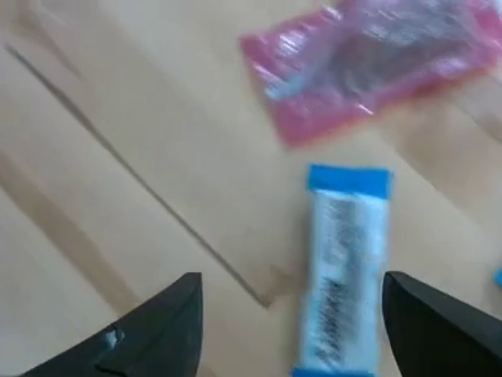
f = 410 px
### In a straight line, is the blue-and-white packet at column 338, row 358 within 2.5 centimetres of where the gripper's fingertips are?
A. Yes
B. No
B

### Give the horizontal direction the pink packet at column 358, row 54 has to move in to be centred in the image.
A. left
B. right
A

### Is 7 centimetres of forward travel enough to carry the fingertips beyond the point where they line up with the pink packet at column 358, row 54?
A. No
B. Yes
A

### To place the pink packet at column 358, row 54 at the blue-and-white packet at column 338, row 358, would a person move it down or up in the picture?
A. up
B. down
B

